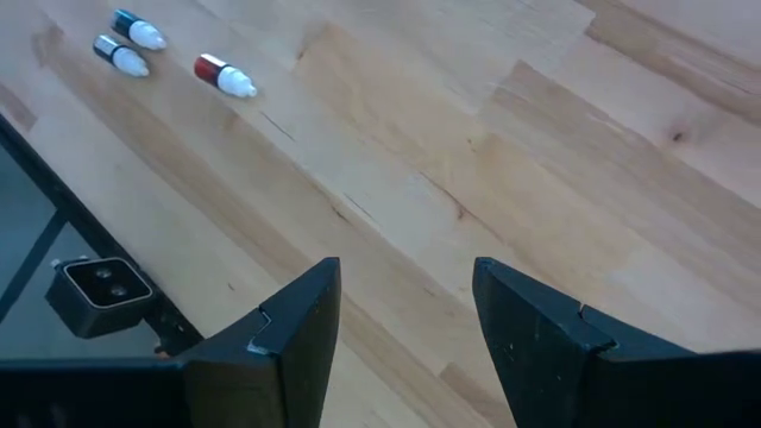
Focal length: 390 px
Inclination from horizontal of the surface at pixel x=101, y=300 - 83°
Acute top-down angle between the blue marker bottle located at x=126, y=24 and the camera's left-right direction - 28°
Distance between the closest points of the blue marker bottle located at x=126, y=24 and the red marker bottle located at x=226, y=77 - 53 mm
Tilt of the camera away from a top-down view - 16°
